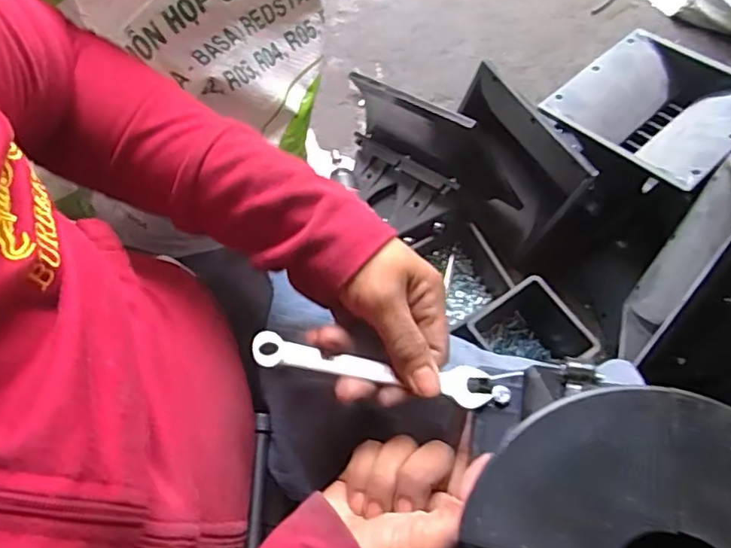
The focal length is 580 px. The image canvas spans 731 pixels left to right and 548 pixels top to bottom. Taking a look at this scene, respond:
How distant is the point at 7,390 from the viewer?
201 millimetres

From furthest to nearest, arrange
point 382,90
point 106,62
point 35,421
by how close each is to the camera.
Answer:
point 382,90 > point 106,62 > point 35,421

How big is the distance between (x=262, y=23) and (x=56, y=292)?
38.5 cm

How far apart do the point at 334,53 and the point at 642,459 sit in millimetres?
1046

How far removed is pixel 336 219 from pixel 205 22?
0.939 ft

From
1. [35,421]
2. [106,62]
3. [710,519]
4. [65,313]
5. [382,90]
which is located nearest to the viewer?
[710,519]

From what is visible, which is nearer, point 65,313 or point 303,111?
point 65,313

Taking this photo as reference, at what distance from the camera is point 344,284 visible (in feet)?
1.055

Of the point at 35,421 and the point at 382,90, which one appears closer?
the point at 35,421

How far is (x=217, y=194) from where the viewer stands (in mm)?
340

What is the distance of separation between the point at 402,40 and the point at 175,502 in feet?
3.458

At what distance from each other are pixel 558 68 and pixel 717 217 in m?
0.509

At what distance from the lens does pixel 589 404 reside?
183 mm

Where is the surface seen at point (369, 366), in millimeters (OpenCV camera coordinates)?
(2, 53, 335)

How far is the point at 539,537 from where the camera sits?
0.168 meters

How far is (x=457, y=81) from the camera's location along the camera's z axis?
1.075 meters

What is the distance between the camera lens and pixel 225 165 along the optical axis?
1.122 feet

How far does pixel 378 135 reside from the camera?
88.0cm

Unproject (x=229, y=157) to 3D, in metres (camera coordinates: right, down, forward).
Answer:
(-0.083, -0.070, 0.344)

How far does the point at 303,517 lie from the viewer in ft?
1.039

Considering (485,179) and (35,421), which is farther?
(485,179)

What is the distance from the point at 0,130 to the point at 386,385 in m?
0.223

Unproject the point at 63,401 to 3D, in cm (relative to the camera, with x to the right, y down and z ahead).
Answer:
(-10.8, 4.6, 20.5)
